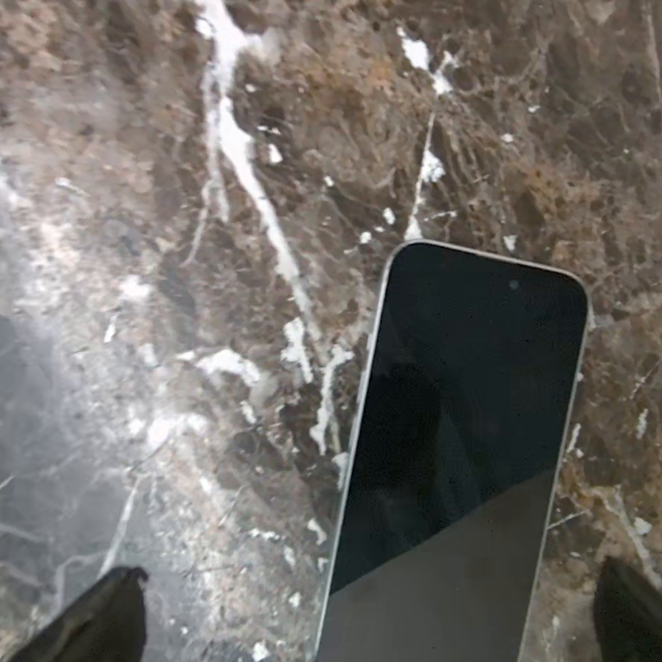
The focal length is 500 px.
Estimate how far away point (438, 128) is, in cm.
16.7
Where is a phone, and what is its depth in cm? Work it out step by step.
Pixel: (451, 476)
Edges: (349, 466), (549, 506)
Apparent size = √((549 - 349)² + (506 - 466)²) = 204 px
True size ≈ 7.3 cm
Distance = focal length × true size / apparent size = 500 × 7.3 / 204 = 17.9 cm
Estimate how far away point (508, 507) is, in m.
0.175
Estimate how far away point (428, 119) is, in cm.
16.7
